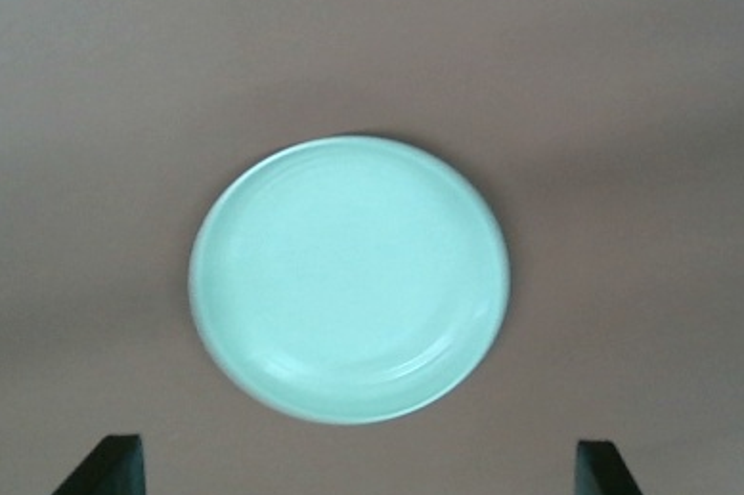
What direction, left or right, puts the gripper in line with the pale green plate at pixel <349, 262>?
left
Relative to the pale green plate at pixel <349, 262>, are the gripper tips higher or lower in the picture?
lower
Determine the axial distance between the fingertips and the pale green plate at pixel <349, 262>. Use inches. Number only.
12.7
